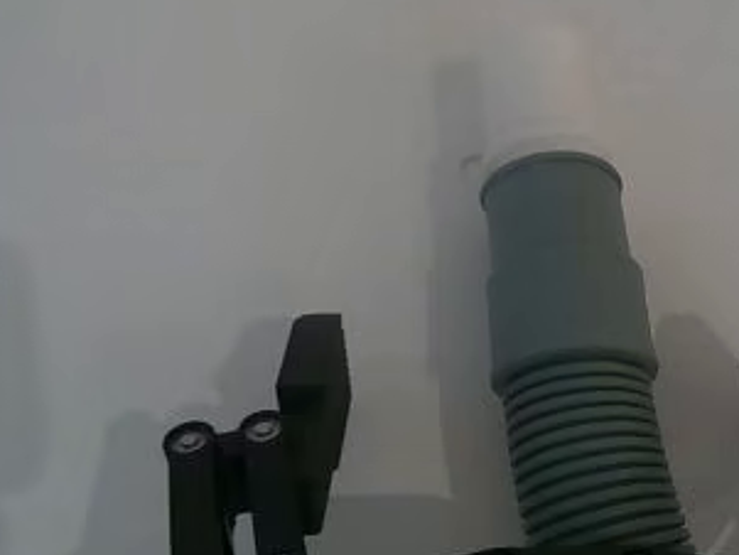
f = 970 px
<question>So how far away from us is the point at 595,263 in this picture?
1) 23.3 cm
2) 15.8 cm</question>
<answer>2</answer>
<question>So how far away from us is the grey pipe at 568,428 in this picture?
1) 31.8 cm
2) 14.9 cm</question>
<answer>2</answer>
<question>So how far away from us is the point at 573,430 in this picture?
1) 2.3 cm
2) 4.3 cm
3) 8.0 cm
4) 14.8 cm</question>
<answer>4</answer>
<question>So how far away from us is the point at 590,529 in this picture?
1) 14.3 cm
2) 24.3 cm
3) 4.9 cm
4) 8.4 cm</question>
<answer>1</answer>
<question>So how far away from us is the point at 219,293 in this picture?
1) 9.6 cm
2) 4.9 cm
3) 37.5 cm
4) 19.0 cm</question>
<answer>4</answer>
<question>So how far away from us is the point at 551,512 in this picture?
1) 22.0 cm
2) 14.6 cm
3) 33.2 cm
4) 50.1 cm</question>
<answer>2</answer>
